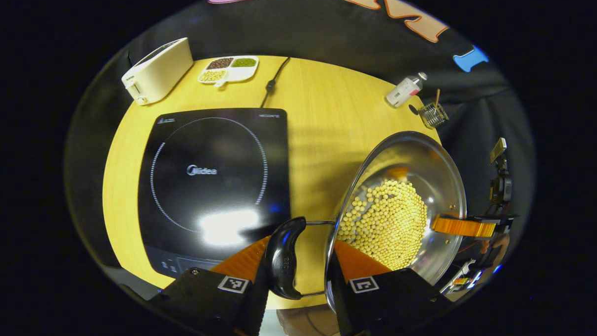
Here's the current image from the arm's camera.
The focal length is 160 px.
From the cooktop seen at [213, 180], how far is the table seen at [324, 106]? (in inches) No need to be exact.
12in
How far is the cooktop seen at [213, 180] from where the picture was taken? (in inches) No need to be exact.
8in
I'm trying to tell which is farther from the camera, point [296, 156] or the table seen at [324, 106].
the table seen at [324, 106]
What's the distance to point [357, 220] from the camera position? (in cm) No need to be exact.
17cm
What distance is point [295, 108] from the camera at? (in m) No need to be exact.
0.33m
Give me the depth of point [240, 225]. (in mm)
193mm
